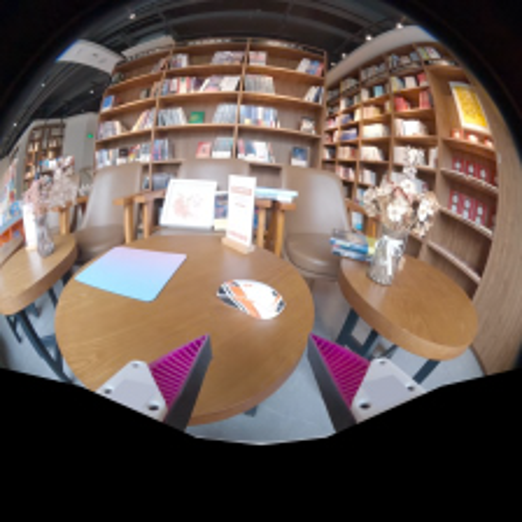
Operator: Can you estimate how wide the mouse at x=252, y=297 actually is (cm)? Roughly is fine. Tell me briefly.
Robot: From the image, the width of the mouse at x=252, y=297 is estimated at 5 cm.
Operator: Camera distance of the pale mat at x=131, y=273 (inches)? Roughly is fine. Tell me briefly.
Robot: Along the camera's viewing axis, the pale mat at x=131, y=273 is 16 in out.
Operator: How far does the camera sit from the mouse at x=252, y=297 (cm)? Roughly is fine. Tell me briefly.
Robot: In camera coordinates, the mouse at x=252, y=297 has a depth of 35 cm.
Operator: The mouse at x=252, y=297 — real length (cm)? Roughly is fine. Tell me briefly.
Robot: Measured along its longest side, the mouse at x=252, y=297 is about 11 cm.
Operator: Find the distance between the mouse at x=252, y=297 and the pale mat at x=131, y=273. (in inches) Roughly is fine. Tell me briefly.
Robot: The straight-line distance between the mouse at x=252, y=297 and the pale mat at x=131, y=273 is 11 in.
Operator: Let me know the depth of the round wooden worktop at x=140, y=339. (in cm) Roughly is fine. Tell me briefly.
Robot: Looking through the camera, the round wooden worktop at x=140, y=339 is about 25 cm away.
